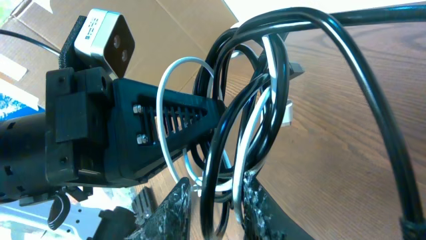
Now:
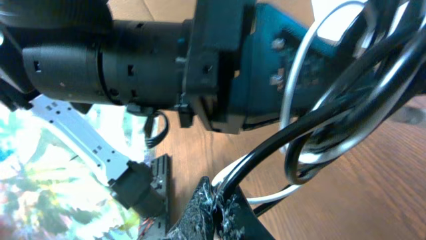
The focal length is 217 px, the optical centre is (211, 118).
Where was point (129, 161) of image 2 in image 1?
[101, 212]
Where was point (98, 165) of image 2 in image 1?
[68, 230]
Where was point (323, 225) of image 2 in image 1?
[295, 185]
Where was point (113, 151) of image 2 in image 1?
[80, 210]
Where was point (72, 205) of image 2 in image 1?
out of view
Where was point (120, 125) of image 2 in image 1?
hidden
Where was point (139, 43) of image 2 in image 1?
moved
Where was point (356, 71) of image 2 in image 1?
moved
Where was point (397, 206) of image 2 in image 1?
[343, 140]
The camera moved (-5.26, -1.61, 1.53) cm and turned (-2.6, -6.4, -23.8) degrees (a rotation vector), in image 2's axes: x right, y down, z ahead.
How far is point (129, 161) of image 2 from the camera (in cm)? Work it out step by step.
Same point in image 1: (101, 212)
Lens distortion: small
Corrected for the turn = (101, 212) rotated by (2.6, 6.4, 23.8) degrees = (106, 152)
Disparity in x = 106 - 129 = -23 px
Pixels from centre = 106 - 211 = -105 px
Depth = (focal length * move right - pixels from centre * move ahead) / disparity = (217 * (-5.26) - (-105) * 1.53) / (-23) = (-1141.42 - (-160.65)) / (-23) = -980.77 / (-23) = 42.6 cm
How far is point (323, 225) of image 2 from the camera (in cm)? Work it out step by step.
Same point in image 1: (295, 185)
Lens distortion: small
Corrected for the turn = (295, 185) rotated by (2.6, 6.4, 23.8) degrees = (288, 211)
Disparity in x = 288 - 323 = -35 px
Pixels from centre = 288 - 211 = 77 px
Depth = (focal length * move right - pixels from centre * move ahead) / disparity = (217 * (-5.26) - 77 * 1.53) / (-35) = (-1141.42 - 117.81) / (-35) = -1259.23 / (-35) = 36.0 cm
